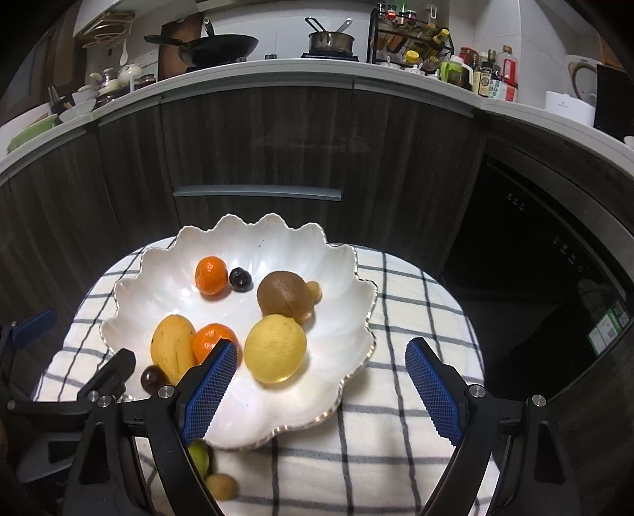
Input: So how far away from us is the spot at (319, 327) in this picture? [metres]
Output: 0.265m.
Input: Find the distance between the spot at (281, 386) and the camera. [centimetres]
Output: 21.3cm.
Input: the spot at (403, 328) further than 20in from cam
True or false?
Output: False.
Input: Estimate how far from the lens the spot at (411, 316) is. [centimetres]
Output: 29.6cm.
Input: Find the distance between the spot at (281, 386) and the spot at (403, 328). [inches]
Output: 6.3in.
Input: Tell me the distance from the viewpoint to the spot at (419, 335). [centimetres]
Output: 27.3cm.
